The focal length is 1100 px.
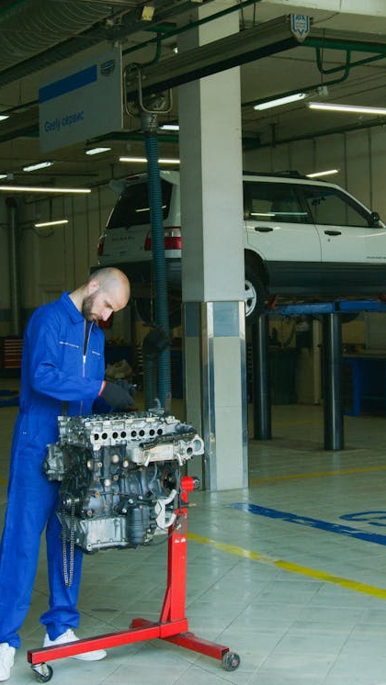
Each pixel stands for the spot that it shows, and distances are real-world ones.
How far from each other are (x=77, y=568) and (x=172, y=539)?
444 mm

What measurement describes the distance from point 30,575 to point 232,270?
210 inches

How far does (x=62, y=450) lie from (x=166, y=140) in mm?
12828

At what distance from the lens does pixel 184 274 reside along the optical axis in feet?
32.4

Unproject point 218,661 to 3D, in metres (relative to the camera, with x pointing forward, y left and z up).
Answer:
(4.98, -0.11, -1.42)

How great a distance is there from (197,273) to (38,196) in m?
18.8

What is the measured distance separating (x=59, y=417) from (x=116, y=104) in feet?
11.5

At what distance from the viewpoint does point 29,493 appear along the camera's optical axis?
4710 millimetres

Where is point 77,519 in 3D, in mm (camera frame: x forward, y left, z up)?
(4642, 484, -740)

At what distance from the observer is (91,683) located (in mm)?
4743

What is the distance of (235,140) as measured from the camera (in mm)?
9642

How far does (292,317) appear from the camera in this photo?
1866cm

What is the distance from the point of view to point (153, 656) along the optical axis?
5.10 metres

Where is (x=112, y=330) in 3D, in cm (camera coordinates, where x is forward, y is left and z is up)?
(2501, 183, 29)

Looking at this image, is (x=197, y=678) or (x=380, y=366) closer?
(x=197, y=678)

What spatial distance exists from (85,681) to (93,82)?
4594 mm

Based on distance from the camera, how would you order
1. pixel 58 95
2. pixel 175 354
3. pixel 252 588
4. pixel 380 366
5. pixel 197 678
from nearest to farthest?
pixel 197 678
pixel 252 588
pixel 58 95
pixel 380 366
pixel 175 354

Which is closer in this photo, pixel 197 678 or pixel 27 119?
pixel 197 678

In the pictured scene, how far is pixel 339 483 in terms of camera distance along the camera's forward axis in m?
10.1

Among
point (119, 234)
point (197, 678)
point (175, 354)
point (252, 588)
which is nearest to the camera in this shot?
point (197, 678)

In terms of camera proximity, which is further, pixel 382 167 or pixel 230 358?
pixel 382 167

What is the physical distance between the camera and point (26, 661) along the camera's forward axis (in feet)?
16.7

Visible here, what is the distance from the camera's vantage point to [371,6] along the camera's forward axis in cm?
1025
